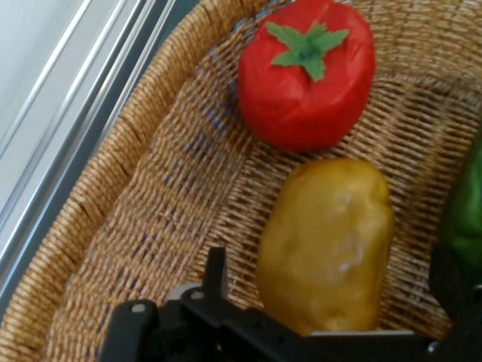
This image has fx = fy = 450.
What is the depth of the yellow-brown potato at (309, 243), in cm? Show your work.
True size ≈ 5.6 cm
Edges: (261, 234), (388, 258)
Apparent size = √((388 − 261)² + (258 − 234)²) = 129 px
Distance = focal length × true size / apparent size = 450 × 5.6 / 129 = 19.5 cm
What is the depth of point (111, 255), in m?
0.226
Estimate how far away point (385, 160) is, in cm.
26.1
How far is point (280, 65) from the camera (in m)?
0.215
